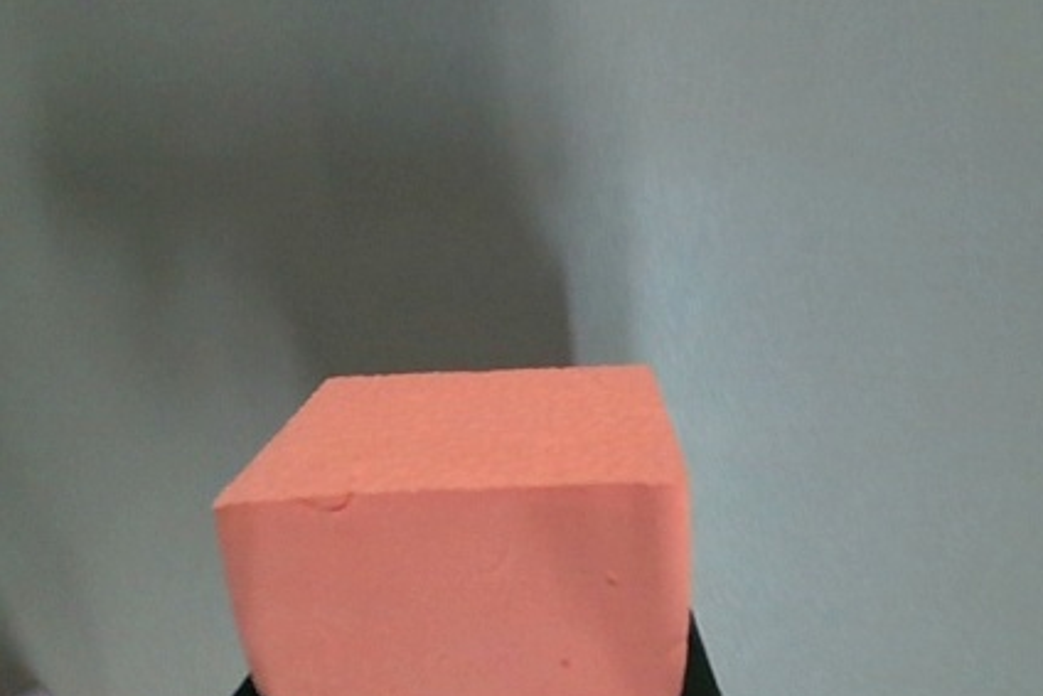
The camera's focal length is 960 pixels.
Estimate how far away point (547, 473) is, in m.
0.124
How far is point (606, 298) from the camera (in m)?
0.245
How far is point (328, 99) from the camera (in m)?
0.237
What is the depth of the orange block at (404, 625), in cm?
12.5
